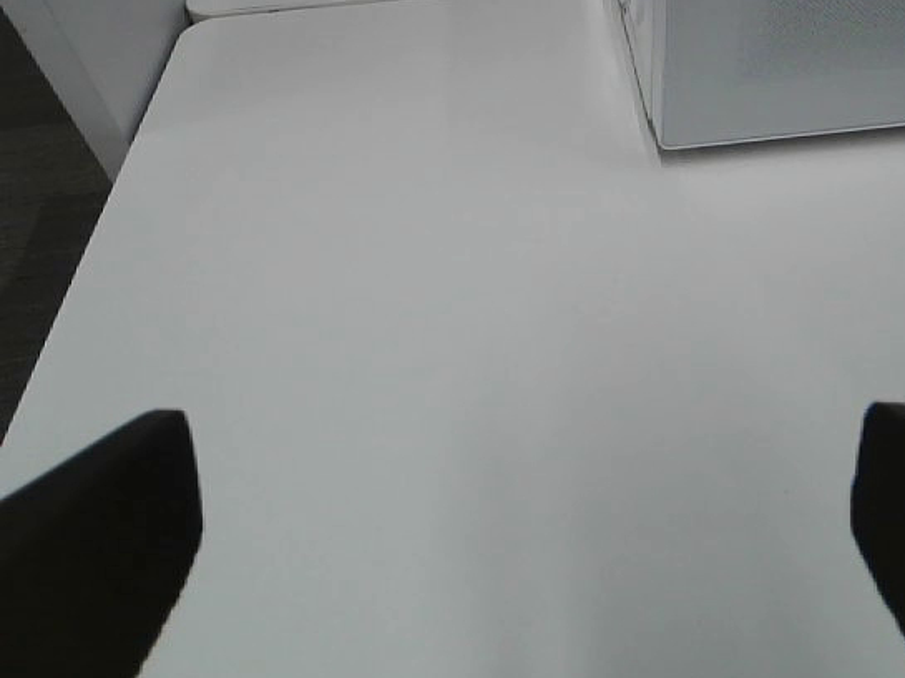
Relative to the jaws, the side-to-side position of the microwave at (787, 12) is 15.0 cm right.
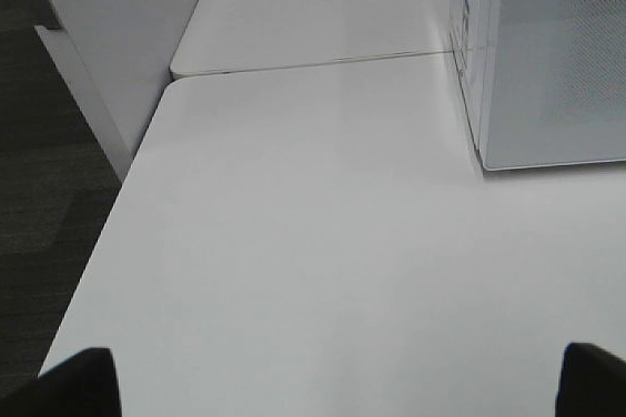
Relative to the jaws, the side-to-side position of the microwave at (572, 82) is 18.9 cm right.
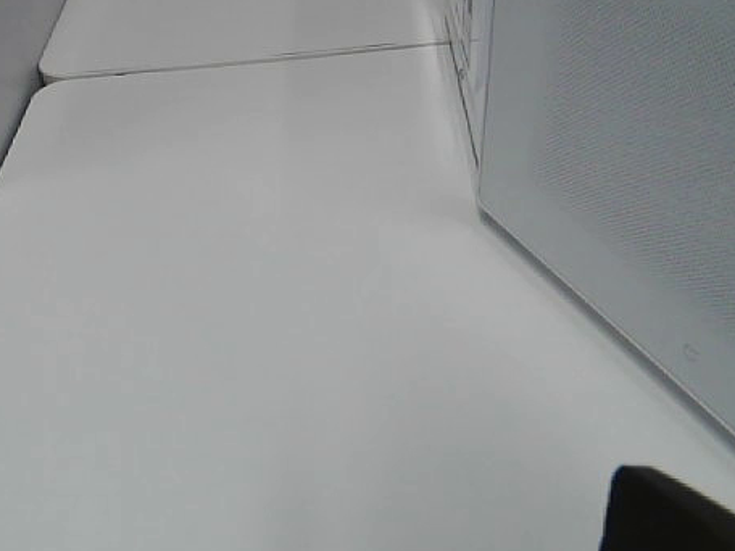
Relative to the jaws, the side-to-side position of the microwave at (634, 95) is 16.1 cm right.
